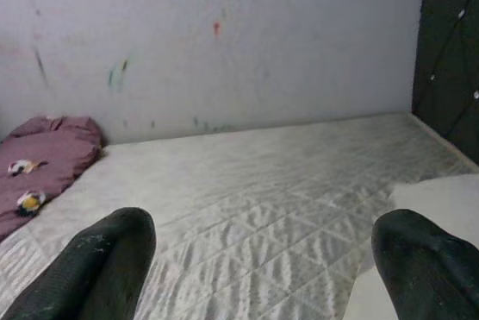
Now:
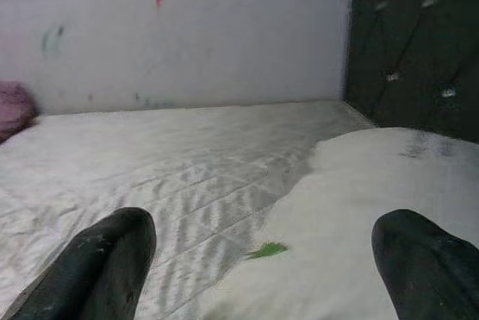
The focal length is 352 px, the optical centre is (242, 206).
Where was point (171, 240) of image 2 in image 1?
[243, 302]
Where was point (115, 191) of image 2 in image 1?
[184, 238]
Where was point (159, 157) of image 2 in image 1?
[223, 194]
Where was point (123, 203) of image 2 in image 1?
[192, 253]
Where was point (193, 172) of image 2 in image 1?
[259, 213]
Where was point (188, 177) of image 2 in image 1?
[254, 219]
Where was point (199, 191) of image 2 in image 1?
[267, 237]
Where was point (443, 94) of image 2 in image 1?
out of view
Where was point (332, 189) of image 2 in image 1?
hidden
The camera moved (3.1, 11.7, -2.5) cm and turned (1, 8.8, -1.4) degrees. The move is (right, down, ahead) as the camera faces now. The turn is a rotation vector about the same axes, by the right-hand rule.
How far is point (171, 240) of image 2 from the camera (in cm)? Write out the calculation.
In image 1: (243, 302)
Lens distortion: small
Corrected for the turn = (243, 302) rotated by (-1, -8.8, 1.4) degrees = (186, 309)
Disparity in y = 309 - 240 = 69 px
Pixels from centre = 309 - 206 = 103 px
Depth = (focal length · move down - pixels from centre · move ahead) / disparity = (352 · 11.7 - 103 · (-2.5)) / 69 = (4118.4 - (-257.5)) / 69 = 4375.9 / 69 = 63.4 cm
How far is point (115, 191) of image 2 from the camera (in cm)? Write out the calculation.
In image 1: (184, 238)
Lens distortion: small
Corrected for the turn = (184, 238) rotated by (-1, -8.8, 1.4) degrees = (126, 243)
Disparity in y = 243 - 191 = 52 px
Pixels from centre = 243 - 206 = 37 px
Depth = (focal length · move down - pixels from centre · move ahead) / disparity = (352 · 11.7 - 37 · (-2.5)) / 52 = (4118.4 - (-92.5)) / 52 = 4210.9 / 52 = 81.0 cm
